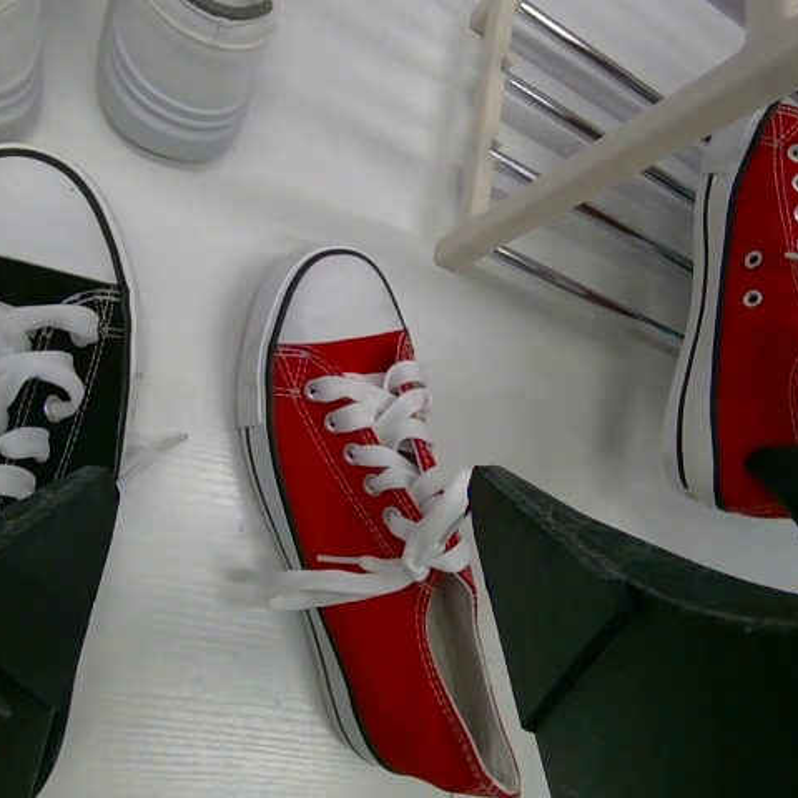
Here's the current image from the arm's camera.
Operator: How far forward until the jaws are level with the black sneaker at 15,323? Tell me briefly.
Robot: The black sneaker at 15,323 is 8.2 centimeters ahead.
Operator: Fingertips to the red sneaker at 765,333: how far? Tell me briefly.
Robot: I estimate 29.5 centimeters.
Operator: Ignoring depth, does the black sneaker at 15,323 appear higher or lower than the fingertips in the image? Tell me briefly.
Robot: In the image, the black sneaker at 15,323 appears higher than the fingertips.
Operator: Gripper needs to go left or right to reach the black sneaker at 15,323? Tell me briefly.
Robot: Left.
